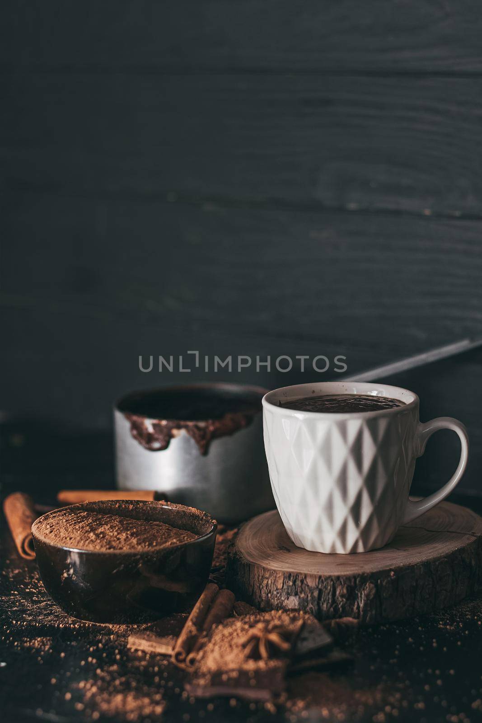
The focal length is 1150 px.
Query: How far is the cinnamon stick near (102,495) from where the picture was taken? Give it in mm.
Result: about 766mm
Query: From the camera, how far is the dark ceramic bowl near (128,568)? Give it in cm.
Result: about 61.9cm
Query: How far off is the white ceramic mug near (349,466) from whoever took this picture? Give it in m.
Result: about 0.636m
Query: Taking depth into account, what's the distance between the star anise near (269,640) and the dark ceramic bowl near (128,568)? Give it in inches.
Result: about 3.4in
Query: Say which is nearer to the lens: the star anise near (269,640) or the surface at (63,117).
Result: the star anise near (269,640)
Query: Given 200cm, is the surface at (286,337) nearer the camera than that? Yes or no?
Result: yes
